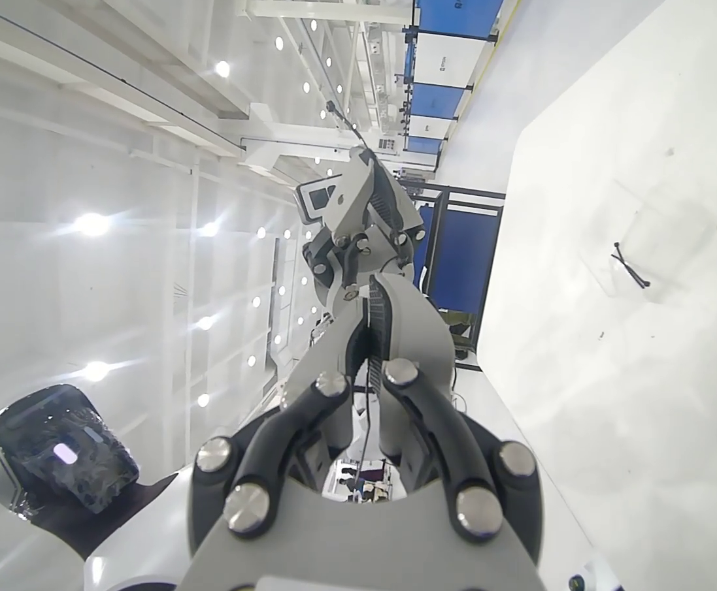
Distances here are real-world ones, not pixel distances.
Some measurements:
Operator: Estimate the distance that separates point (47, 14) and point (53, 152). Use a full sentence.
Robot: Going straight from point (47, 14) to point (53, 152) covers 1.03 m.
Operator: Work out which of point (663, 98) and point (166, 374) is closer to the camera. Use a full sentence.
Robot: In the depth comparison of point (663, 98) and point (166, 374), the closer one is point (663, 98).
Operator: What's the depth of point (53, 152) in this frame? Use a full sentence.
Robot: Relative to the camera, point (53, 152) sits at a depth of 2.48 m.
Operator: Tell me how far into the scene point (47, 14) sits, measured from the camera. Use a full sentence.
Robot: The z-distance from the camera to point (47, 14) is 2.01 m.
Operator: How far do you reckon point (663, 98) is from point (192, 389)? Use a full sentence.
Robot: From point (663, 98) to point (192, 389) it is 5.35 m.
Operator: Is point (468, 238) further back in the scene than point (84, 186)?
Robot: no
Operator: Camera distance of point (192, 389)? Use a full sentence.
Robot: In this image, the depth of point (192, 389) is roughly 4.58 m.
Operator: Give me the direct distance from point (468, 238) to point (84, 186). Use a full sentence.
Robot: The estimated distance from point (84, 186) to point (468, 238) is 3.42 m.
